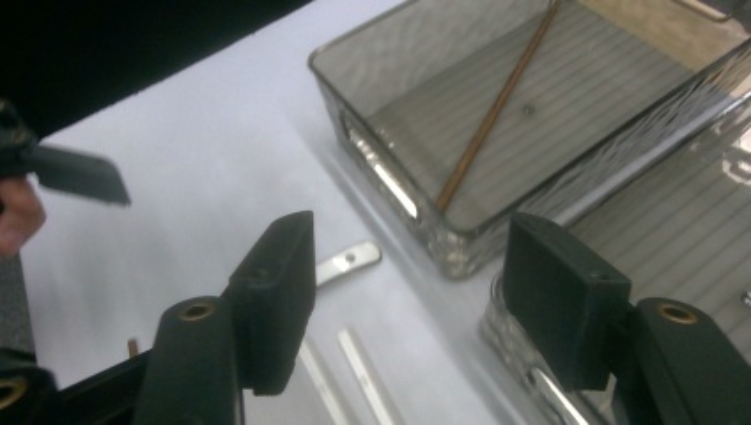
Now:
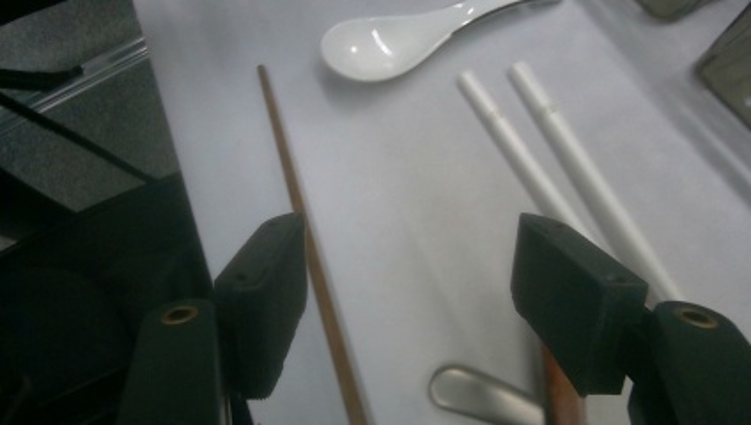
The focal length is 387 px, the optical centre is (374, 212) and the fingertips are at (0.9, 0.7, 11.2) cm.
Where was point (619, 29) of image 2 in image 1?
[425, 287]
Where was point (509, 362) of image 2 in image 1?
out of view
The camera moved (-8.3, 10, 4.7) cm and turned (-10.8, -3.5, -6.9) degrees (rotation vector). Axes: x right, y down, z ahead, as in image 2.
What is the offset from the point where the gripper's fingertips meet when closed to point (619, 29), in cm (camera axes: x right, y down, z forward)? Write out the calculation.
In image 1: (425, 287)
Lens distortion: small
With the camera's turn undone = (425, 287) rotated by (10.8, 3.5, 6.9) degrees = (443, 221)
Parallax in y = 221 - 29 = 192 px
Pixels from centre = 221 - 212 = 9 px
Depth = (focal length * move down - pixels from centre * move ahead) / parallax = (387 * 10 - 9 * 4.7) / 192 = (3870 - 42.3) / 192 = 3827.7 / 192 = 19.9 cm
Right of the camera: about 12.7 cm
Down from the camera: about -9.6 cm
From the fingertips = (right, down, depth) - fingertips = (12.7, -9.6, 19.9) - (0.9, 0.7, 11.2) = (11.8, -10.3, 8.7) cm
Would closing now pinch that exact spot? no
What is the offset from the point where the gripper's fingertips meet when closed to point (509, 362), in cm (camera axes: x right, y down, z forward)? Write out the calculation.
In image 1: out of view, so can't triangulate
Depth: about 15.9 cm
Right of the camera = (x - centre x) * depth / focal length = (509 - 374) * 15.9 / 387 = 5.5 cm
Down from the camera = (y - centre y) * depth / focal length = (362 - 212) * 15.9 / 387 = 6.2 cm
From the fingertips = (right, down, depth) - fingertips = (5.5, 6.2, 15.9) - (0.9, 0.7, 11.2) = (4.6, 5.5, 4.7) cm
Would closing now pinch that exact spot? no
